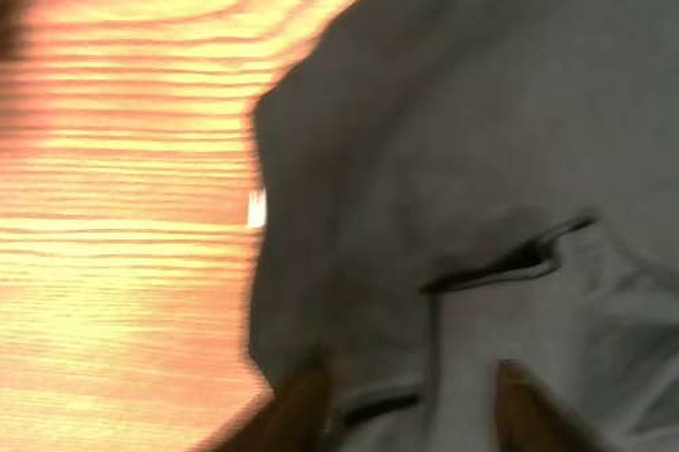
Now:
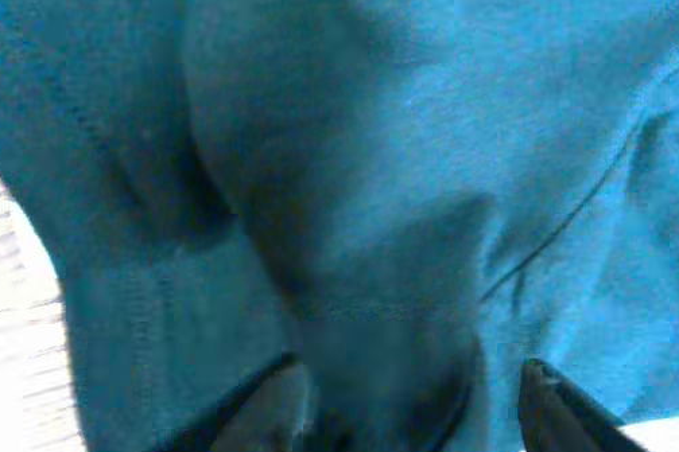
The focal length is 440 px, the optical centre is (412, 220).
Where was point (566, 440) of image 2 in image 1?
on the gripper
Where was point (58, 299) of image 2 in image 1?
[260, 233]
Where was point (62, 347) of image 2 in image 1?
[252, 257]
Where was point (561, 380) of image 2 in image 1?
on the gripper
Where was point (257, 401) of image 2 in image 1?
on the gripper
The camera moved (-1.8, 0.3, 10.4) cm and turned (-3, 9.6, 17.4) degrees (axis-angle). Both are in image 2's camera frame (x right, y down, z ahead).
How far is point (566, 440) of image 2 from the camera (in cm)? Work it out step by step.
In image 1: it moves with the camera, so can't triangulate
Estimated depth ≈ 6.5 cm
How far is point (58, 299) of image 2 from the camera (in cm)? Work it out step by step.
In image 1: (260, 233)
Lens distortion: small
With the camera's turn undone = (260, 233) rotated by (3, -9.6, -17.4) degrees = (182, 270)
Shift in x = 182 - 58 = 124 px
Pixels from centre = 182 - 412 = -230 px
Depth = (focal length · move right - pixels from centre · move ahead) / shift = (440 · (-1.8) - (-230) · 10.4) / 124 = (-792 - (-2392)) / 124 = 1600 / 124 = 12.9 cm
